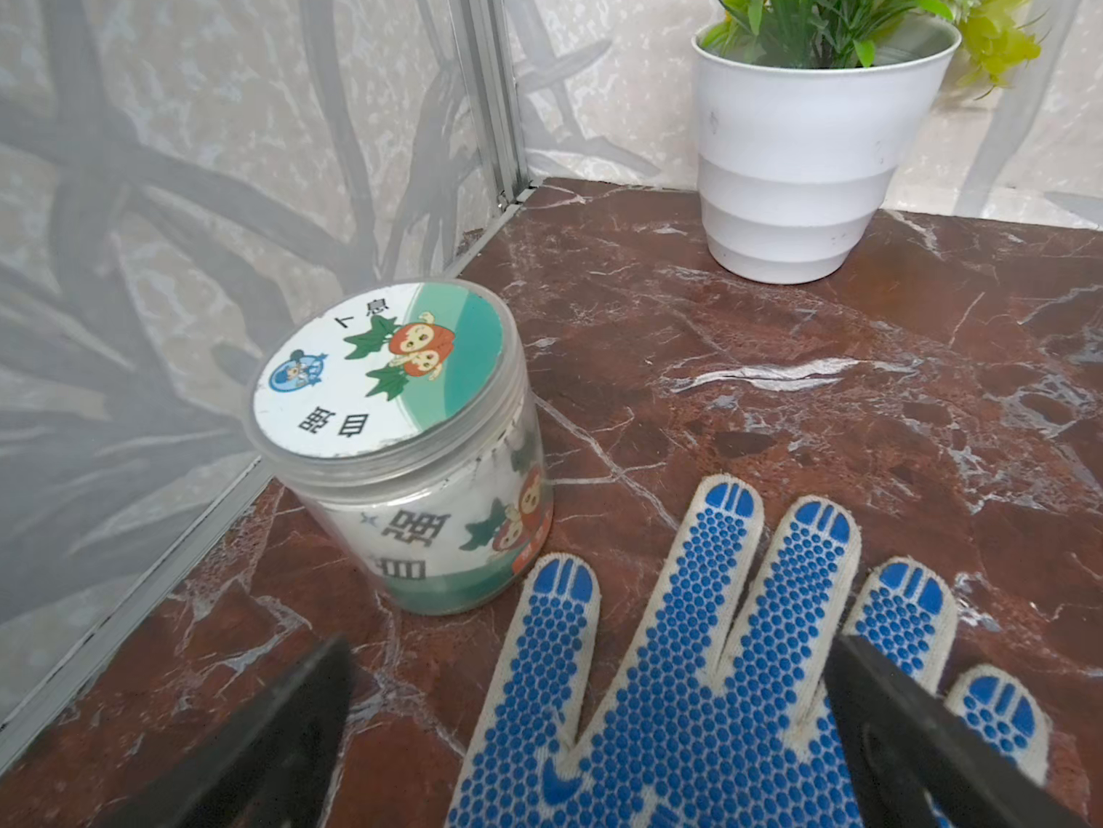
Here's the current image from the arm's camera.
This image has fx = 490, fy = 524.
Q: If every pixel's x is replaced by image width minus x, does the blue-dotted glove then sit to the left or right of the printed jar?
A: left
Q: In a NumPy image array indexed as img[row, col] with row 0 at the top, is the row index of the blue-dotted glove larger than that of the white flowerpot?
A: yes
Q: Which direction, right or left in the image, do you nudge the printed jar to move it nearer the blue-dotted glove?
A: right
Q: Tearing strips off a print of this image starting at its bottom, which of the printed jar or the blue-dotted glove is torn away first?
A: the blue-dotted glove
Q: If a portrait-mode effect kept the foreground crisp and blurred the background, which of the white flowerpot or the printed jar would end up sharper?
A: the printed jar
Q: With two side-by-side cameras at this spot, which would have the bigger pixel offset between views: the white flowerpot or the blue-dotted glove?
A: the blue-dotted glove
